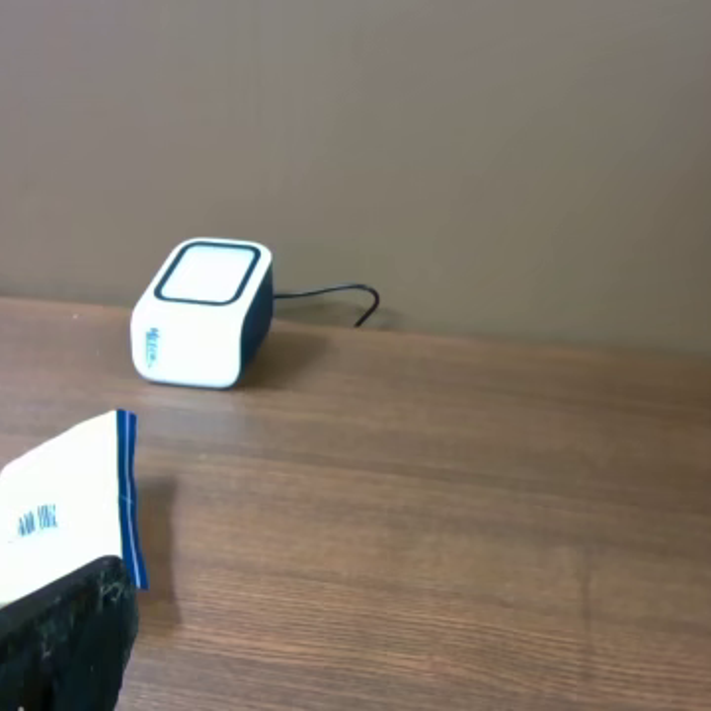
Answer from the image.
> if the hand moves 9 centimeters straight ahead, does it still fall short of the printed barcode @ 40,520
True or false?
true
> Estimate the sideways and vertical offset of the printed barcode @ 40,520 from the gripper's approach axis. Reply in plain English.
In the gripper's own frame, pointing the fingers straight at the printed barcode @ 40,520 calls for a shift of 193 millimeters left and 127 millimeters down.
